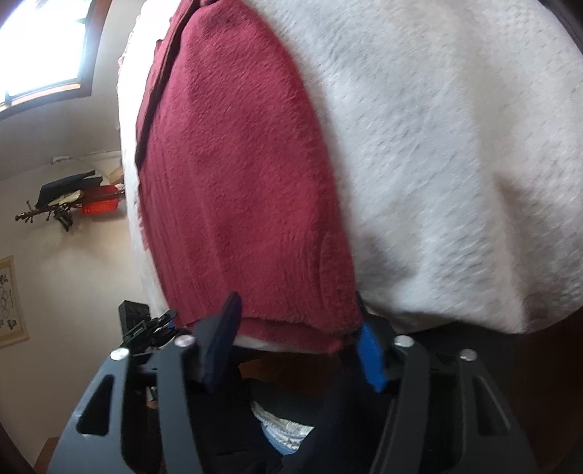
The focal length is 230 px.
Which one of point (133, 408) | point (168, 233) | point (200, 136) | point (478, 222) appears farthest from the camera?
point (168, 233)

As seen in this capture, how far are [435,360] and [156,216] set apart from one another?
0.40 m

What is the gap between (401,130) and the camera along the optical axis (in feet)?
0.26

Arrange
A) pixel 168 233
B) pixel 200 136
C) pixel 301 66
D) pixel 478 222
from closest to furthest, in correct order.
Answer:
pixel 478 222 → pixel 301 66 → pixel 200 136 → pixel 168 233

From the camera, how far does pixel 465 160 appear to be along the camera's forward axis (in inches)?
2.50

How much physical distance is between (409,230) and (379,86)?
6.2cm

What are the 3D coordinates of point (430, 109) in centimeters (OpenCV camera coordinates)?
(5.2, -4.8, 6.6)

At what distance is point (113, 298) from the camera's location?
1670 mm

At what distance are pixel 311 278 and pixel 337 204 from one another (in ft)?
0.13

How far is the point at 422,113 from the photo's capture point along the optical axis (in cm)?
6.9

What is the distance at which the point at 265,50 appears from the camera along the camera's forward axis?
0.372 ft

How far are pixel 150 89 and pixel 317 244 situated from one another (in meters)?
0.39

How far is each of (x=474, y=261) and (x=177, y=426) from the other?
0.11 m

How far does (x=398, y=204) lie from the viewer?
89 millimetres

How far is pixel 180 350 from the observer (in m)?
0.07

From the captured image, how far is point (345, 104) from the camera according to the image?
92 mm

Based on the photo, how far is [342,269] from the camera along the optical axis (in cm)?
11.1

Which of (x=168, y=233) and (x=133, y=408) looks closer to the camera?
(x=133, y=408)

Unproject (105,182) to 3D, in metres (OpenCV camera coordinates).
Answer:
(-1.979, -0.599, 1.861)

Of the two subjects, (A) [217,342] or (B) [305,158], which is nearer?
(A) [217,342]

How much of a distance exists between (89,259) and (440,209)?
8.223ft

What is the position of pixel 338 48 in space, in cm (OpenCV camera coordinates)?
(2.2, -9.0, 8.4)

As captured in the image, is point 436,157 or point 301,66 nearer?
point 436,157
